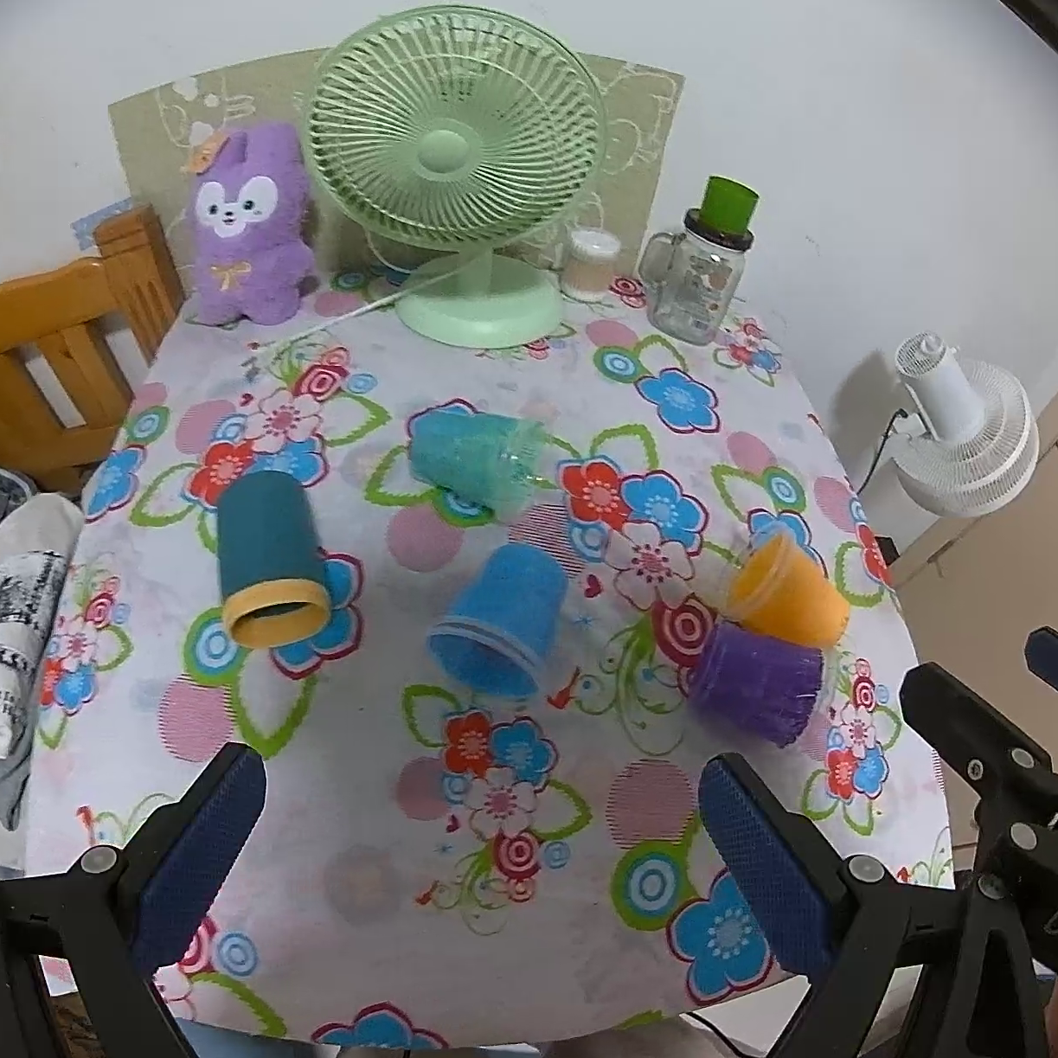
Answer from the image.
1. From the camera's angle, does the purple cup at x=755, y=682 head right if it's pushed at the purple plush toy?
No
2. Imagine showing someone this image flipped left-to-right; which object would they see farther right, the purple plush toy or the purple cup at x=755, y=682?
The purple plush toy
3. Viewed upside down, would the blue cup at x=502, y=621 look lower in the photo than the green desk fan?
No
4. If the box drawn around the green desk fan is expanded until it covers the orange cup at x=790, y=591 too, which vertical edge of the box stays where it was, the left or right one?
Left
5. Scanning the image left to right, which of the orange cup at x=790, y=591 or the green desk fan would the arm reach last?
The orange cup
